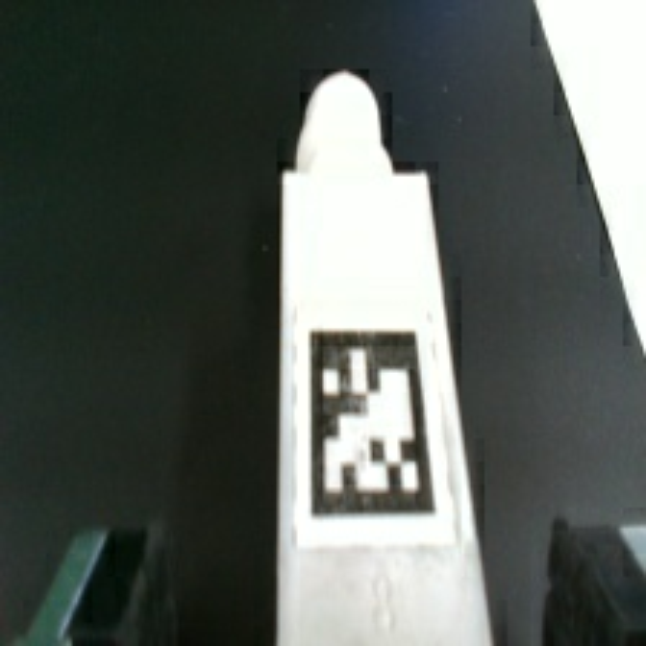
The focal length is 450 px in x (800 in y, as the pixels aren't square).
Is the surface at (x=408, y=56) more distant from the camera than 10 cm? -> yep
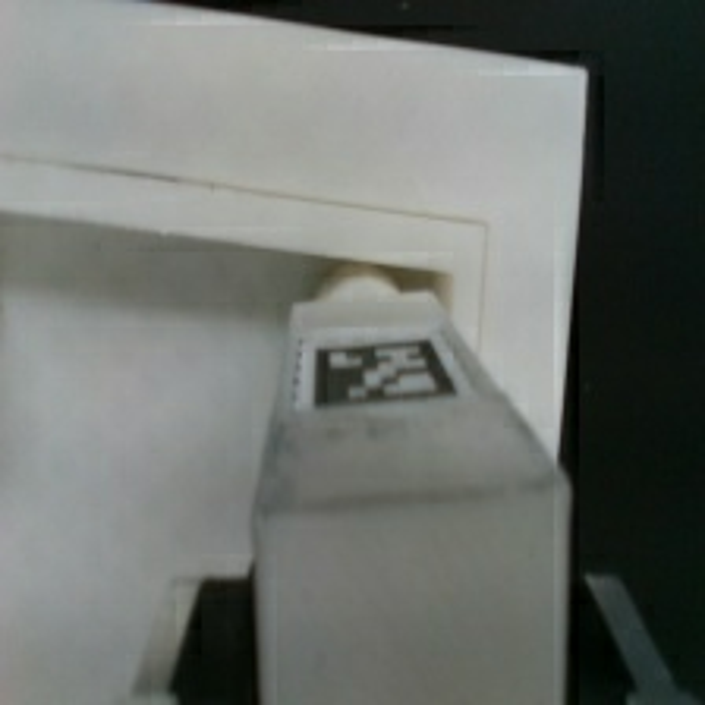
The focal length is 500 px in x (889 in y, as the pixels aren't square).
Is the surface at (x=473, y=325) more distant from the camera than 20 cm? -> nope
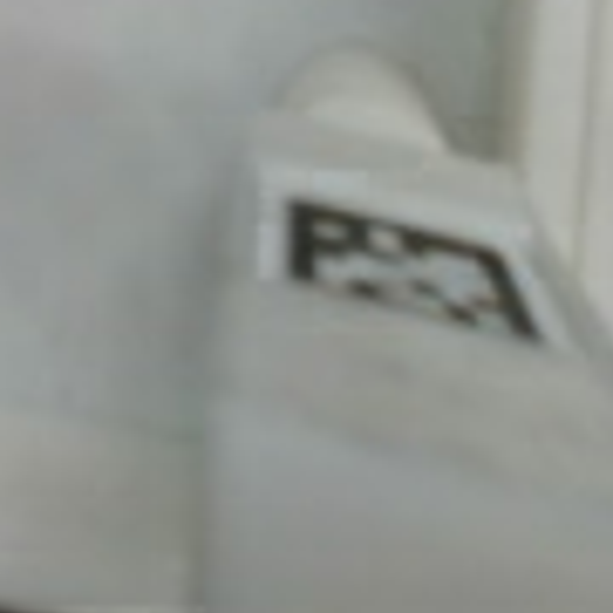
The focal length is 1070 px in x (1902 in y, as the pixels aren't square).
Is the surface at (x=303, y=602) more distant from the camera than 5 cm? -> yep
